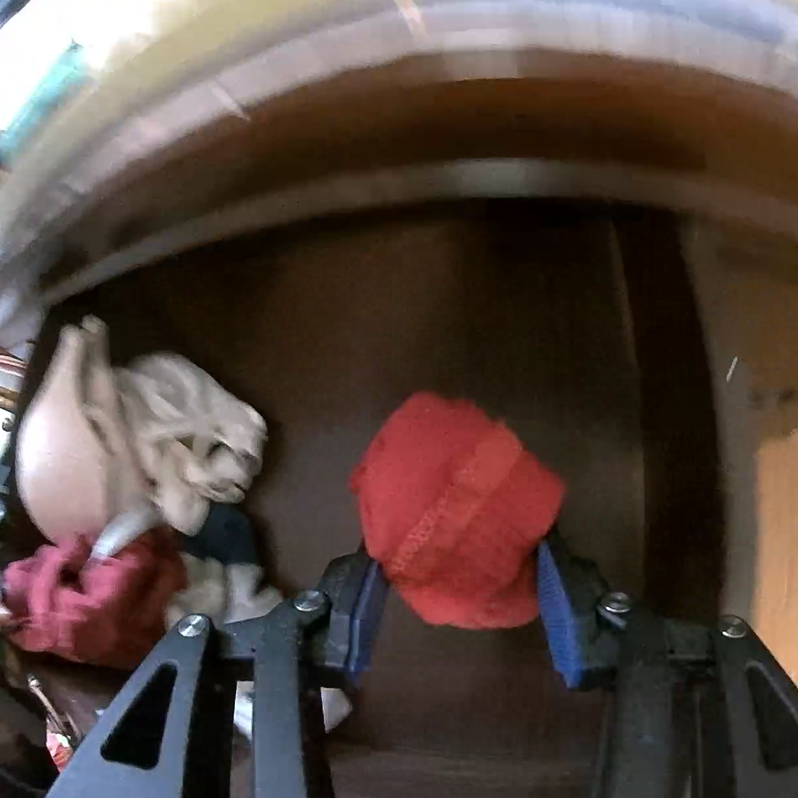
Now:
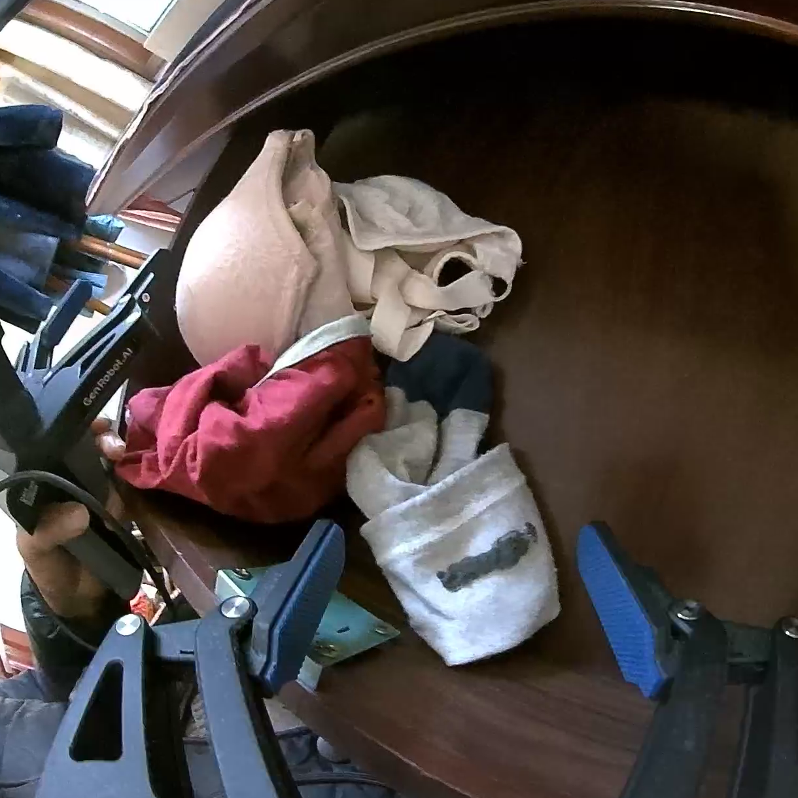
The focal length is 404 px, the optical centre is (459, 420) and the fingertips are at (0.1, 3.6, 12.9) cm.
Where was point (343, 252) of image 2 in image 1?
[131, 442]
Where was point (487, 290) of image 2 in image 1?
[239, 465]
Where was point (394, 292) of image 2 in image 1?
[174, 472]
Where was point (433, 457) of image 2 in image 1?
[224, 606]
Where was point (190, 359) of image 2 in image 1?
[39, 533]
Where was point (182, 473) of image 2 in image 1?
[56, 641]
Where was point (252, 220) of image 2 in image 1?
[63, 420]
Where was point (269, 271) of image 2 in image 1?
[82, 466]
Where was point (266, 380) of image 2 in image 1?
[94, 563]
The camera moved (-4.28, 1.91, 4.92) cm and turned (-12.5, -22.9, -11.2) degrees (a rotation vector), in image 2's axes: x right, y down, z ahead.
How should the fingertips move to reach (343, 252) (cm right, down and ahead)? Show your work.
Match in image 1: (131, 442)
Lens distortion: too large to triangulate
Depth: about 15.8 cm
Right of the camera: about -5.0 cm
Down from the camera: about -7.2 cm
Offset = (right, down, depth) - fingertips = (-5.0, -7.2, 15.8) - (0.1, 3.6, 12.9) = (-5.1, -10.8, 2.9) cm
Between the fingers? no
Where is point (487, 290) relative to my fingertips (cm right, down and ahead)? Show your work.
Match in image 1: (239, 465)
Lens distortion: too large to triangulate
Depth: about 16.1 cm
Right of the camera: about 1.2 cm
Down from the camera: about -5.4 cm
Offset = (right, down, depth) - fingertips = (1.2, -5.4, 16.1) - (0.1, 3.6, 12.9) = (1.1, -9.0, 3.2) cm
Between the fingers? no
